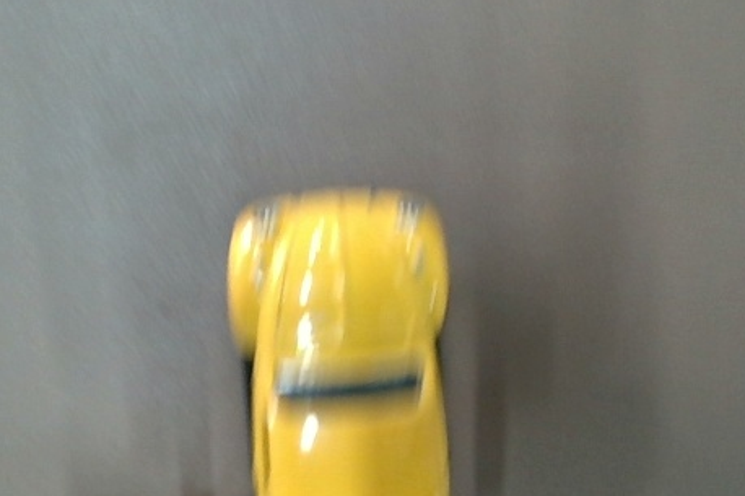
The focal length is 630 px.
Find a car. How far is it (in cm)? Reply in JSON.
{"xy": [339, 272], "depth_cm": 12.5}
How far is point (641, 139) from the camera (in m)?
0.16
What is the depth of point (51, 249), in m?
0.14
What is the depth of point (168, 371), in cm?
15.0
